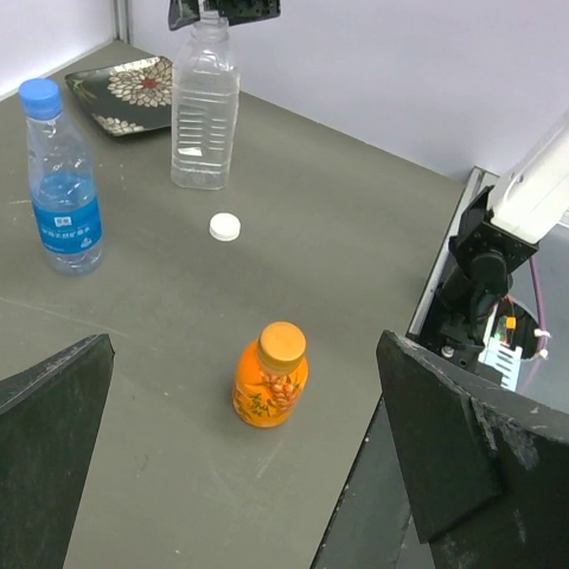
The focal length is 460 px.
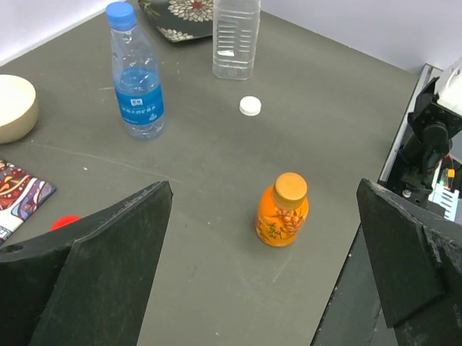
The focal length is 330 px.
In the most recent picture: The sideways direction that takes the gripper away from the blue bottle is right.
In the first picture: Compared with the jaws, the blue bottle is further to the left in the image.
